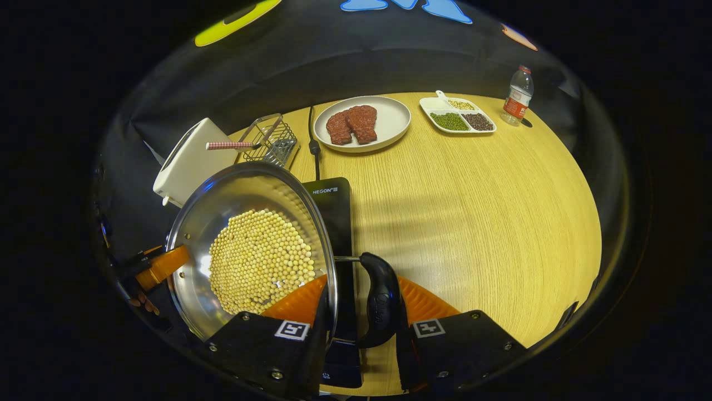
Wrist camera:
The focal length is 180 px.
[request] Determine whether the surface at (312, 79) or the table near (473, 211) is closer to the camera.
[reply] the table near (473, 211)
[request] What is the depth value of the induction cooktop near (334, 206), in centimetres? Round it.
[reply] 21cm
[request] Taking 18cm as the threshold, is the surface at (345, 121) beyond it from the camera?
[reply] yes
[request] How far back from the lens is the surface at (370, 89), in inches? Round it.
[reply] 16in
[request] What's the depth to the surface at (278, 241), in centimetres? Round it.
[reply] 20cm
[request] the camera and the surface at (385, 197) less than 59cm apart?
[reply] yes
